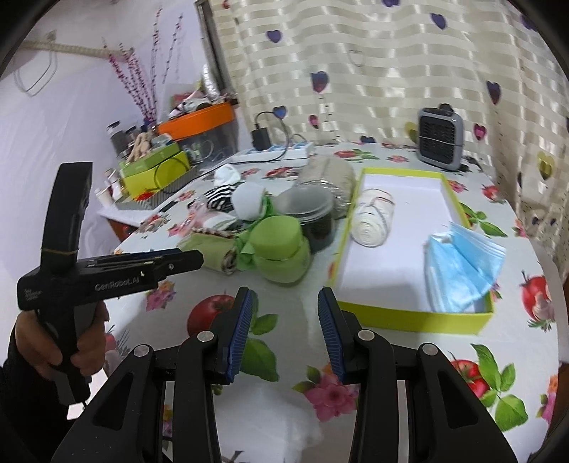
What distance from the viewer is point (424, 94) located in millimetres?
387

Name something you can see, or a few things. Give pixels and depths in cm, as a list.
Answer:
- grey mini fan (439, 139): 34.2 cm
- yellow-green box lid (459, 317): 12.0 cm
- white fluffy ball (249, 201): 33.0 cm
- white yarn roll (373, 221): 21.5 cm
- power strip (274, 151): 58.2 cm
- heart-patterned curtain (391, 71): 39.2 cm

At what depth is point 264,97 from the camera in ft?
1.961

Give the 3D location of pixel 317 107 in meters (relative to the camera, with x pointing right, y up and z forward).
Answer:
(0.101, 0.390, 0.561)

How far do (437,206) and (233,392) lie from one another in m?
0.354

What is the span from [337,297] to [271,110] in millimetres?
637

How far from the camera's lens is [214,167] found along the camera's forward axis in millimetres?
710

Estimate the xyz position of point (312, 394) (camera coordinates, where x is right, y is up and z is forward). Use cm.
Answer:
(2.3, -11.8, 13.5)

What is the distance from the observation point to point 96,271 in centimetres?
10.3

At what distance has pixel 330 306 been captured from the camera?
98mm

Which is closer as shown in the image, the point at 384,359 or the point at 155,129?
the point at 384,359

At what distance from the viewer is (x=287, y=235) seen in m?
0.200

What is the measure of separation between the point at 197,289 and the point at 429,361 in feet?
0.834

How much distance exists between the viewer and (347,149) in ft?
1.835

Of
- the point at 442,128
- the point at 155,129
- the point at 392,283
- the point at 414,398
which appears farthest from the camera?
the point at 155,129

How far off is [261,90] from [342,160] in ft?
1.496

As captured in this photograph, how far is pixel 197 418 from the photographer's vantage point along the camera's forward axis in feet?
0.132

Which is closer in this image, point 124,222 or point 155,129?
point 124,222
